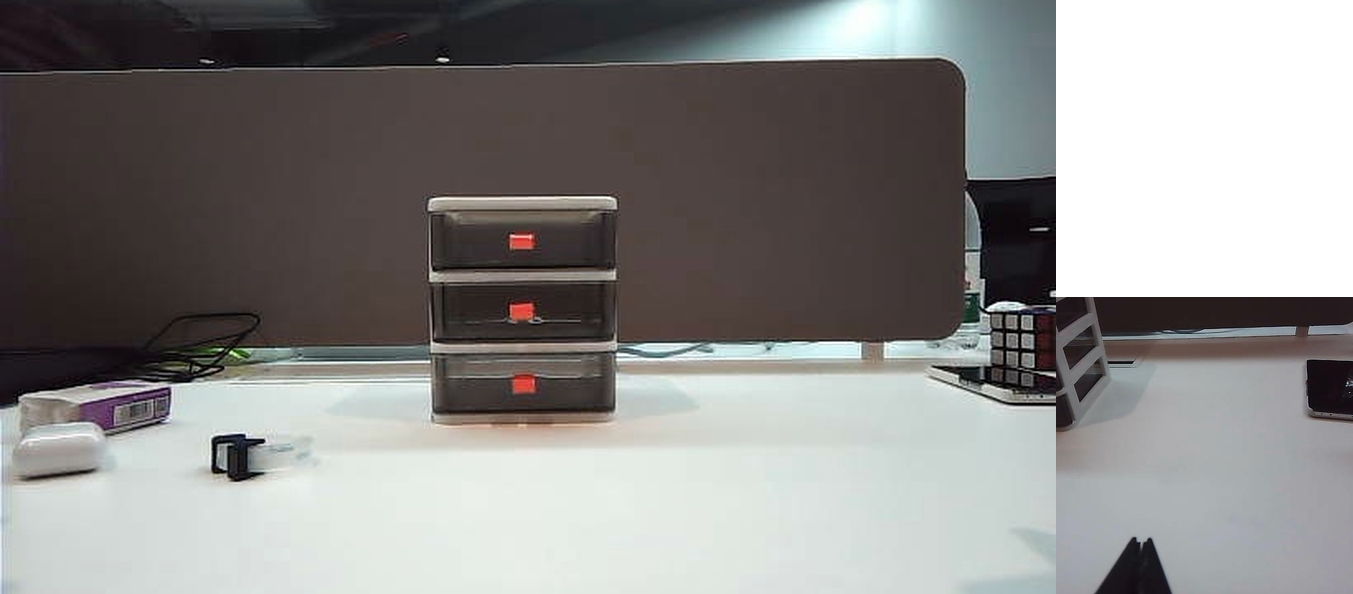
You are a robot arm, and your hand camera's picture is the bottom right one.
(1) Does the end effector have to travel left to line up with the phone @ column 1341, row 388? Write 1 for yes and 0 for no.
Solution: 0
(2) Along the approach direction, how far must the gripper still advance to reach the phone @ column 1341, row 388? Round it. Tell me briefly.
Solution: Roughly 33 cm.
